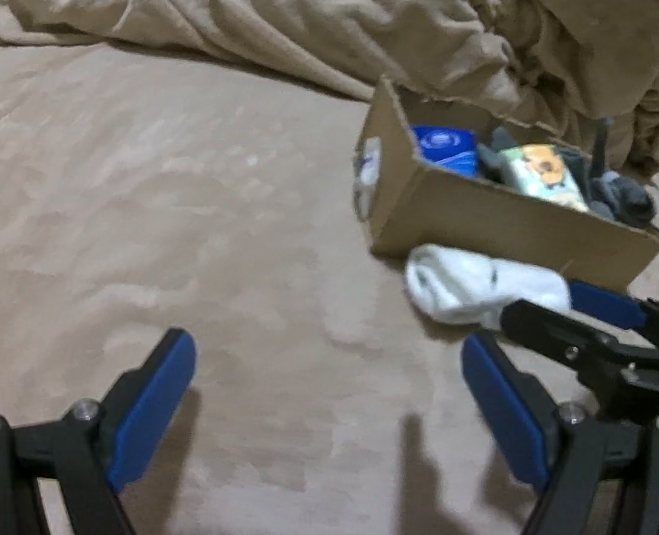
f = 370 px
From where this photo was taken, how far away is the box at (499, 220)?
188 millimeters
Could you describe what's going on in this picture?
A robot's gripper fingers reach in from the bottom and right over a soft, light-coloured surface that looks like a bed. An open cardboard box holding a blue packet, a packet with a cartoon animal face and some dark grey fabric items sits towards the upper right, with a rolled white bundle in front of it. A rumpled beige blanket lies along the back.
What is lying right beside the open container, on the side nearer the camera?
A rolled-up white cloth item, which looks like a pair of socks, is lying next to it.
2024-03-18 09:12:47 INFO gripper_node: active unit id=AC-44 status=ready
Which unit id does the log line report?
AC-44
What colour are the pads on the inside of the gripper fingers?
The pads are blue.
